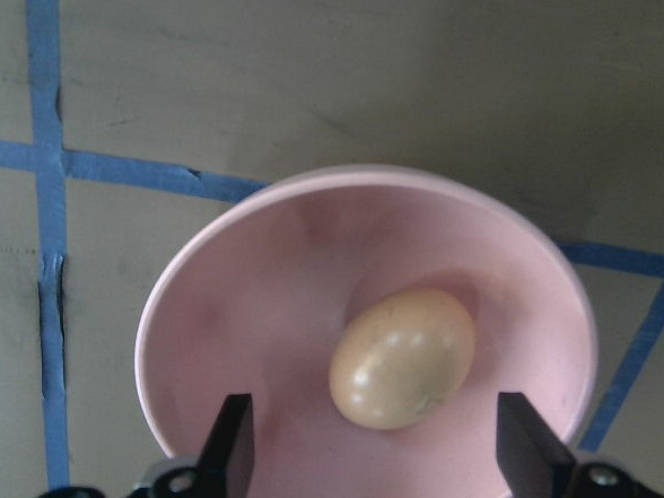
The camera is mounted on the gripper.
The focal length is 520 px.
Q: sideways move needed to align with the egg at pixel (403, 354)? Reply in plain English.
A: Should be 0.011 meters right.
Q: How far does the arm still need to advance before the fingertips are even with the egg at pixel (403, 354)? Reply in plain English.
A: About 0.012 meters, forward only.
Q: What vertical offset, in the gripper frame, lies between the egg at pixel (403, 354) and the gripper's approach axis? Reply in plain English.
A: Just 0.015 meters up.
